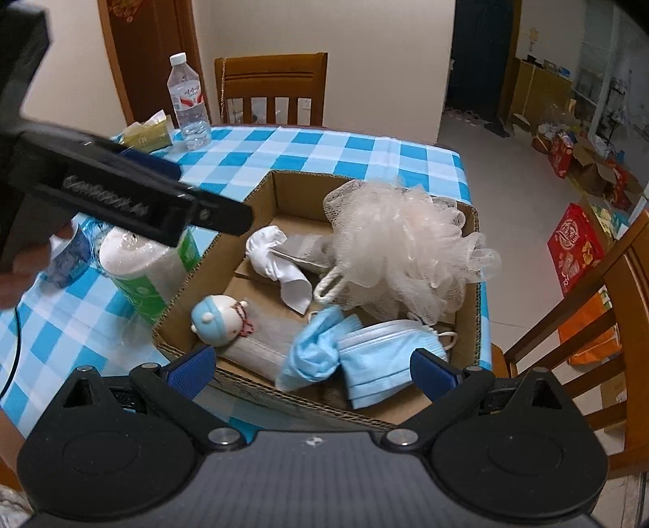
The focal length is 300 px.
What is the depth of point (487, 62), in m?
2.426
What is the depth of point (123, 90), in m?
1.206
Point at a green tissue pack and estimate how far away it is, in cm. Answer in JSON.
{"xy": [147, 133], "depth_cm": 57.0}
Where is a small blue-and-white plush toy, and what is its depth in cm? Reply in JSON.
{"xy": [217, 321], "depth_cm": 25.1}
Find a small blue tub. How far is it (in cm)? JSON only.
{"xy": [66, 259], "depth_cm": 33.5}
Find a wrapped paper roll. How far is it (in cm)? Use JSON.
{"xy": [142, 264], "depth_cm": 24.0}
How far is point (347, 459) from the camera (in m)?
0.050
